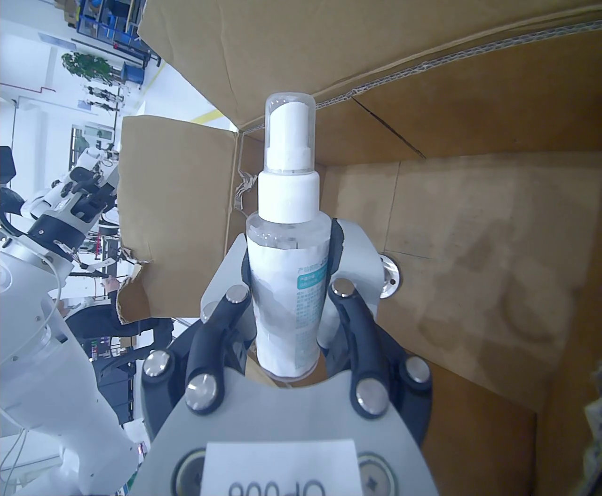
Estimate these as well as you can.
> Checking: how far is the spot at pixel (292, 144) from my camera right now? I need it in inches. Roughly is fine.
Estimated at 3in.
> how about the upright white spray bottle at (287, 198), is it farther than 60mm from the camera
yes
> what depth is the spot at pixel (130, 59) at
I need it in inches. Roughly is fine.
The spot at pixel (130, 59) sits about 175in away.
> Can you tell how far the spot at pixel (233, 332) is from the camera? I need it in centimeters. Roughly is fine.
It's 8cm away.
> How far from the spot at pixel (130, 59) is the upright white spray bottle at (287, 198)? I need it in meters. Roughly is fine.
About 6.70m apart.
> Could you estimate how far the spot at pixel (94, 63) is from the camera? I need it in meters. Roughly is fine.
Estimated at 4.29m.
